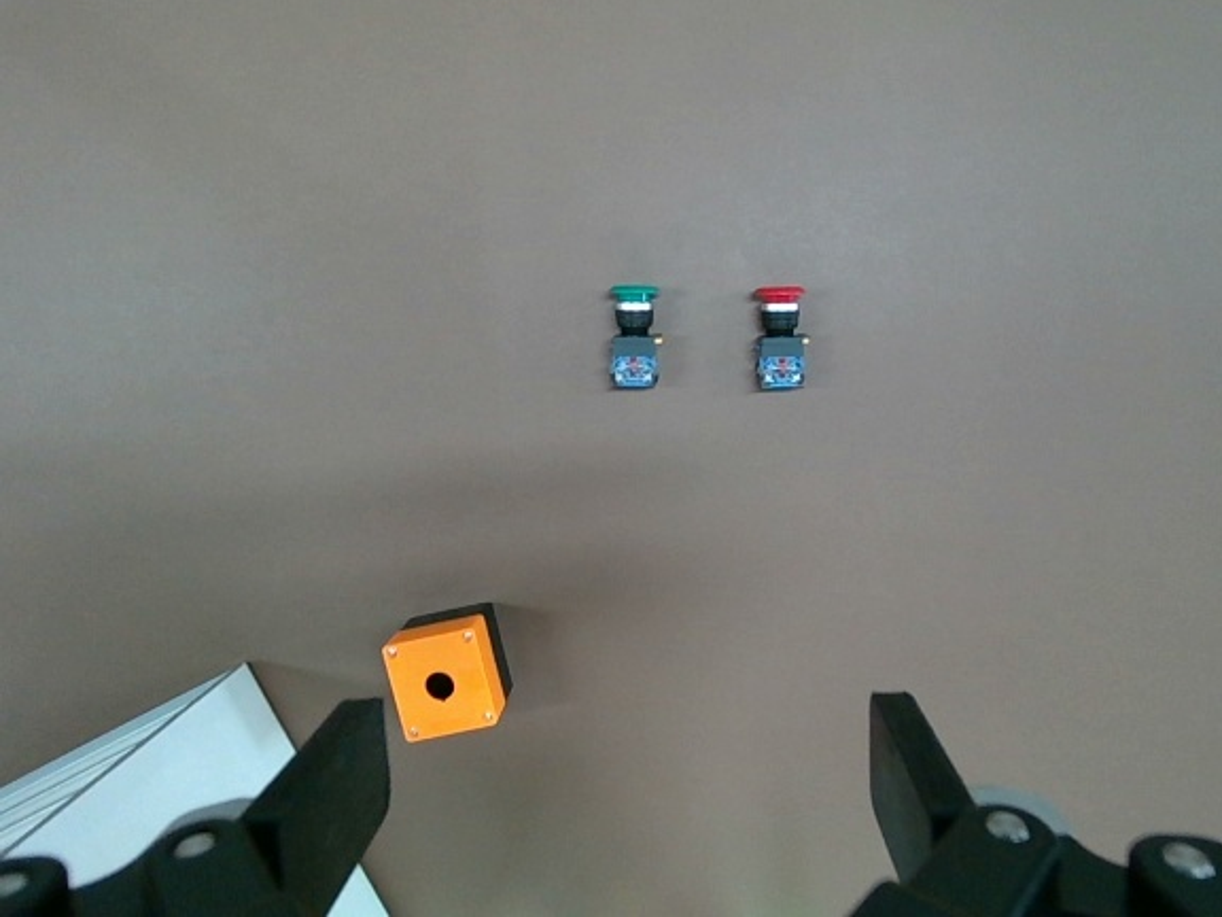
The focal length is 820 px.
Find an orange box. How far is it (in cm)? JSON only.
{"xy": [446, 661], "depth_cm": 61.6}
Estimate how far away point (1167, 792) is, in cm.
69.2
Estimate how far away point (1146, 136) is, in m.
0.633
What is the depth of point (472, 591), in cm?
67.1
